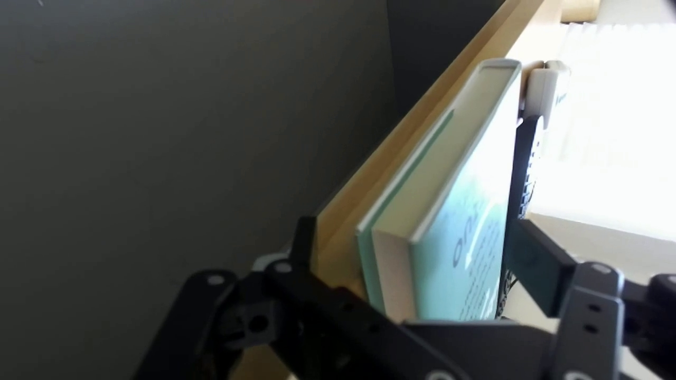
**Tell me how far into the scene the spot at (324, 46) sits, measured from the camera.
1. 19 inches 2. 181 inches 3. 40 inches 4. 85 inches**
1

**Please give distance of the spot at (324, 46) from the spot at (359, 114).
1. 4 inches 2. 5 inches 3. 11 inches 4. 8 inches**
2

**The spot at (156, 87): less than 6.3 inches from camera?
1. Yes 2. No**
2

**The spot at (387, 167) is how far from the camera?
1. 9 inches 2. 18 inches 3. 4 inches 4. 2 inches**
1

